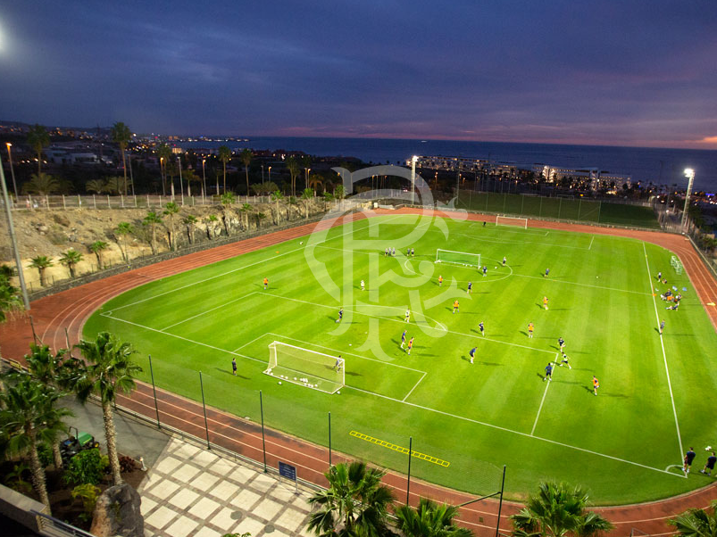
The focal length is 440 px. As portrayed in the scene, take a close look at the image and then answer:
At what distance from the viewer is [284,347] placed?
29729 millimetres

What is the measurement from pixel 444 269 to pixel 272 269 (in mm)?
19220

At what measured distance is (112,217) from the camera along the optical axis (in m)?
57.9

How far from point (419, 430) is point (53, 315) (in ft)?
102

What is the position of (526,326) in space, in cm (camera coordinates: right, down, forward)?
(1370, 470, 3499)

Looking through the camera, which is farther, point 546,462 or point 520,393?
point 520,393

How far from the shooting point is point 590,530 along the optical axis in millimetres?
11638

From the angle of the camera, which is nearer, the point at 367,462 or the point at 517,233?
the point at 367,462

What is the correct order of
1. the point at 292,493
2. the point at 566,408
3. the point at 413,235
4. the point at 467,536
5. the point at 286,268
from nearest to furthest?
the point at 467,536, the point at 292,493, the point at 566,408, the point at 286,268, the point at 413,235

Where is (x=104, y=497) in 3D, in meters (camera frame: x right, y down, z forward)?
(-8.66, 7.86, 15.82)

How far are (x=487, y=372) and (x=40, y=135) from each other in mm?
70834

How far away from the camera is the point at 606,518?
17.5 m

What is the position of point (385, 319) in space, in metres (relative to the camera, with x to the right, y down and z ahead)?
(2.26, 4.22, 36.05)

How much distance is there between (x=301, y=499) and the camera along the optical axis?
1868 centimetres

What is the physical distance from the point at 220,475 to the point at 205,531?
304cm

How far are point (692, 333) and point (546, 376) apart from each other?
53.9ft

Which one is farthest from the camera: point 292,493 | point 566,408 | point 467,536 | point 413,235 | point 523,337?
point 413,235

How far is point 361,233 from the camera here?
68.1 metres

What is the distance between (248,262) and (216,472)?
111ft

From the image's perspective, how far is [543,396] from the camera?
25.5 metres

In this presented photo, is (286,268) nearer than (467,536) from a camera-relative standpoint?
No

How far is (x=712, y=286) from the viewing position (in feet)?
147

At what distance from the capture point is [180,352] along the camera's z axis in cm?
3093
